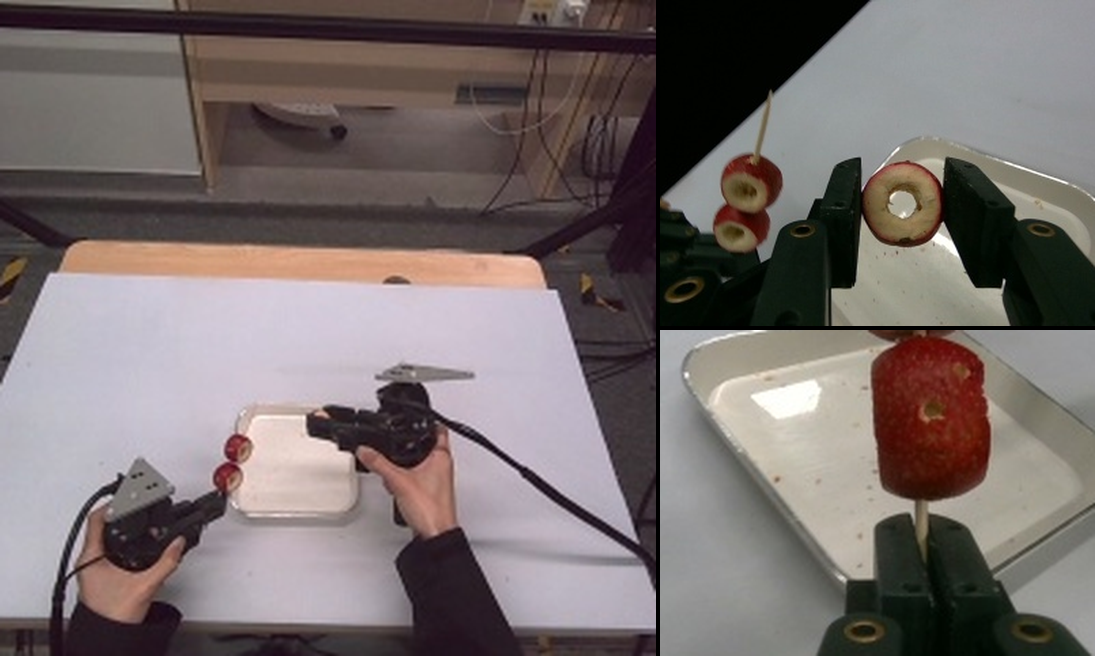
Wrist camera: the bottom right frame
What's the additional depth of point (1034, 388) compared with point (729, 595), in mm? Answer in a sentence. The offset in depth of point (1034, 388) relative to point (729, 595) is 93 millimetres.
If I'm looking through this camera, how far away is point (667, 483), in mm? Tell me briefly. Looking through the camera, point (667, 483) is about 172 millimetres away.
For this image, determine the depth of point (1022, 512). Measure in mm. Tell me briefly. The image puts point (1022, 512) at a depth of 201 millimetres.
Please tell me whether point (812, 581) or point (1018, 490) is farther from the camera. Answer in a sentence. Ranking point (812, 581) and point (1018, 490) by depth, the farther comes out as point (1018, 490).
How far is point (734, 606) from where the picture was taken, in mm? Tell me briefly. The camera sees point (734, 606) at a depth of 145 millimetres.
